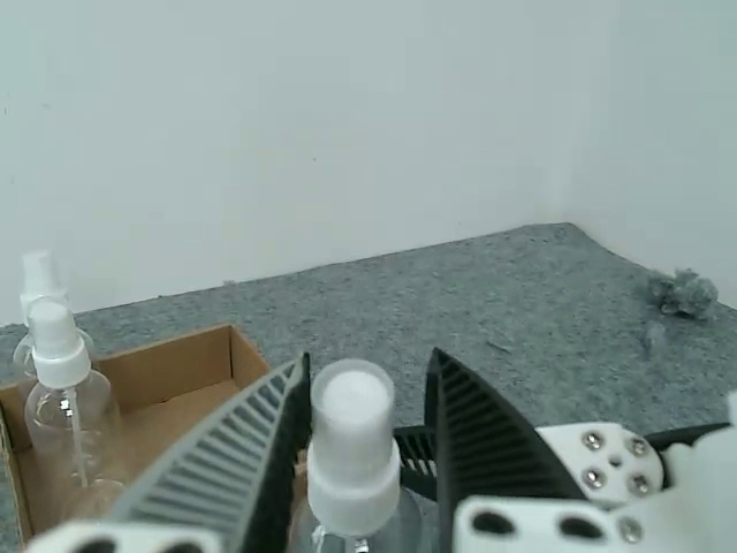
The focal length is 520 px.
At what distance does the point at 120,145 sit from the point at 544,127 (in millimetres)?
547

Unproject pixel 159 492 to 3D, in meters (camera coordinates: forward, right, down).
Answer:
(0.082, -0.033, 0.034)

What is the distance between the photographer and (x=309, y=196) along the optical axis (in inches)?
22.36

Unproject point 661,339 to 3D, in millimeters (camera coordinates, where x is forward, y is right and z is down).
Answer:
(543, 308, 62)

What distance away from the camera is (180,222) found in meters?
0.500

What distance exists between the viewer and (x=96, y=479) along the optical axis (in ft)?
1.046

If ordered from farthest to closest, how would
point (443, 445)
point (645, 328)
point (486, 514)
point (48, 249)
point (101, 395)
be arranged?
point (645, 328), point (48, 249), point (101, 395), point (443, 445), point (486, 514)

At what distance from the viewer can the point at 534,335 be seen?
53.1 cm

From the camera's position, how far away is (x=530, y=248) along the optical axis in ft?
2.409

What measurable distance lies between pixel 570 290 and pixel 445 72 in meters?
0.297

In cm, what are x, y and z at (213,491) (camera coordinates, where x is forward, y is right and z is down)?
(8.2, -2.4, 3.3)

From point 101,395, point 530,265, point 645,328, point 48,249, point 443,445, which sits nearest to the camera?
point 443,445

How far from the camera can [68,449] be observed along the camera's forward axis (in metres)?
0.270

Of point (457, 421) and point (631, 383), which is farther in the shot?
point (631, 383)

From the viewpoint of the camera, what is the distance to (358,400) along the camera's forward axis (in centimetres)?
12.6

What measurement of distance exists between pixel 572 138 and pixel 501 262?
0.795ft

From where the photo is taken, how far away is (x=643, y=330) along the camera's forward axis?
1.846 feet

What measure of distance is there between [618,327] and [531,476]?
1.768ft

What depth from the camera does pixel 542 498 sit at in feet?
0.263

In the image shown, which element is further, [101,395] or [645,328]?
[645,328]

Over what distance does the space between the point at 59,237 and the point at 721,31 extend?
0.750m

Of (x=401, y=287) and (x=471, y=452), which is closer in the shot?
(x=471, y=452)

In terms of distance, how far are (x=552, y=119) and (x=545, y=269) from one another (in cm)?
21.8
